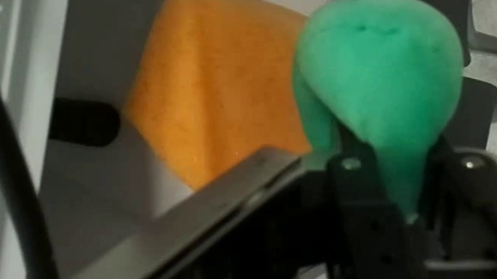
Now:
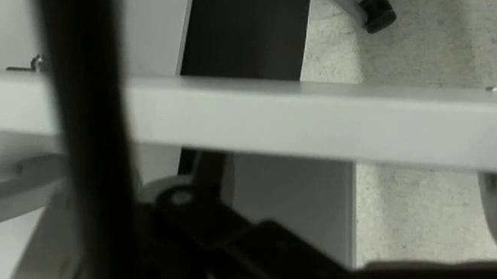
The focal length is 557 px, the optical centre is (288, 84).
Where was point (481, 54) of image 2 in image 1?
out of view
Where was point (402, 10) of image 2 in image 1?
out of view
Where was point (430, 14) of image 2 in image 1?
out of view
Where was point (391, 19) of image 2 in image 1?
out of view
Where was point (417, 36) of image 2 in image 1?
out of view
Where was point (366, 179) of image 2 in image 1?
out of view
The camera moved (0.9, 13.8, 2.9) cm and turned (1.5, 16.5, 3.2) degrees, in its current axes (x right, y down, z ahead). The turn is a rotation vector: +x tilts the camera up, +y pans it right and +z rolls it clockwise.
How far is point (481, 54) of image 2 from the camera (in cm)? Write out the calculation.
Same point in image 1: out of view, so can't triangulate
Depth by eye ≈ 84.4 cm
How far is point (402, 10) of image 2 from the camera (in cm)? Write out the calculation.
Same point in image 1: out of view, so can't triangulate
Depth by eye ≈ 87.8 cm
